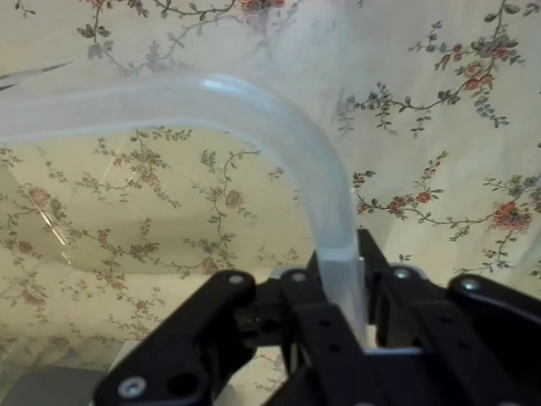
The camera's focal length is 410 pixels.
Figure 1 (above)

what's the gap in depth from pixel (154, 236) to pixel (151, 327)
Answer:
roughly 0.120 m
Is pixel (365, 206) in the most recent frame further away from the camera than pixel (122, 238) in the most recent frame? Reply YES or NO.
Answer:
NO
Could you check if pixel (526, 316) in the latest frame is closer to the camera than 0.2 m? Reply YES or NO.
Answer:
YES
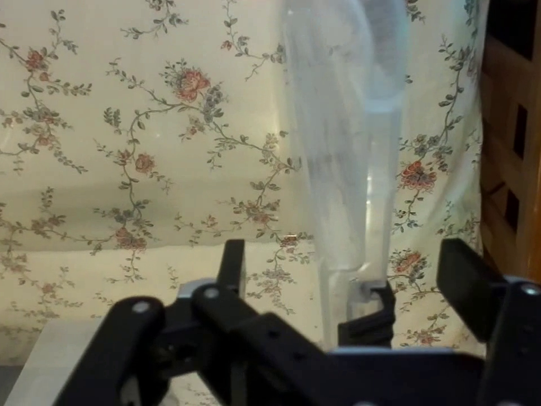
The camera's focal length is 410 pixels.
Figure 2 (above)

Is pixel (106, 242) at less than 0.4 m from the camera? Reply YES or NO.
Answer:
NO
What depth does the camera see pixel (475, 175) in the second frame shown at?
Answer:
roughly 0.459 m
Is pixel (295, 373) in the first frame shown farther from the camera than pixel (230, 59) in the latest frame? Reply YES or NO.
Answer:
NO
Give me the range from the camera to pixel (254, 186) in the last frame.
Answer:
roughly 0.466 m
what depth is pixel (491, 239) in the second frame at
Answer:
roughly 0.511 m
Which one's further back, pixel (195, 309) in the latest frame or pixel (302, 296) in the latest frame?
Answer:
pixel (302, 296) in the latest frame
